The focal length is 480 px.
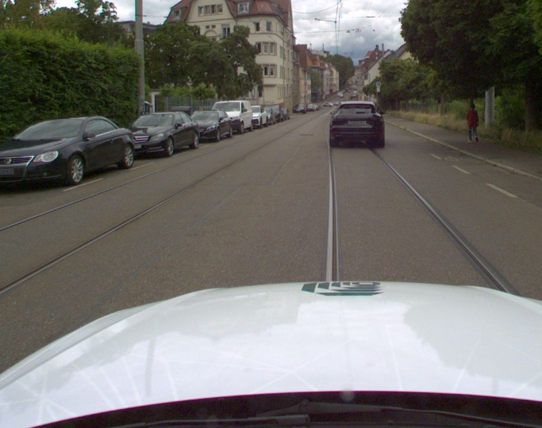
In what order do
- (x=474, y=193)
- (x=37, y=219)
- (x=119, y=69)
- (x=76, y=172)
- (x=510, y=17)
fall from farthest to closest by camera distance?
(x=119, y=69) → (x=510, y=17) → (x=76, y=172) → (x=474, y=193) → (x=37, y=219)

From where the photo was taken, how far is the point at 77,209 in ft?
25.5

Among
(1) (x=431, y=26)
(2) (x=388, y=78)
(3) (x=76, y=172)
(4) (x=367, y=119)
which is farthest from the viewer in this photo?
(2) (x=388, y=78)

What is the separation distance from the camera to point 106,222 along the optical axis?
689cm

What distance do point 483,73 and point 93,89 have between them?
1433cm

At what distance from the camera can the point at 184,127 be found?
17.2 m

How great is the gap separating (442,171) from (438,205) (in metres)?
4.00

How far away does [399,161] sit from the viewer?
1265 cm

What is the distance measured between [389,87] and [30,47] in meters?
37.1

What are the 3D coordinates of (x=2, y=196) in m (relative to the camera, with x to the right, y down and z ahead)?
(-5.02, -0.43, 10.11)

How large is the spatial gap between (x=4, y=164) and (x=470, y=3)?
1204 centimetres

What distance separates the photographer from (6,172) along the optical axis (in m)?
9.88

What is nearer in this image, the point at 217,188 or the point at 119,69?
the point at 217,188

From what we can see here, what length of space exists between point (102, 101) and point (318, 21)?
9.71 m

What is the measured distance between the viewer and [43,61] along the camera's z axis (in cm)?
1556

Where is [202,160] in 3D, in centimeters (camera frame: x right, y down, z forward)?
(-187, -154, 1404)

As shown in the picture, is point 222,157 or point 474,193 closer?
point 474,193

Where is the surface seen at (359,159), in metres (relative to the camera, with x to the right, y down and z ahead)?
(2.51, -1.48, 13.24)

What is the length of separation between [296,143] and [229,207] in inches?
471

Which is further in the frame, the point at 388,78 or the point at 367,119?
the point at 388,78

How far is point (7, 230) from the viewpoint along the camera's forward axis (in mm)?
6715

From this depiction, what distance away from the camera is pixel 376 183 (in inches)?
367

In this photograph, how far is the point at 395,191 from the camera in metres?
8.35
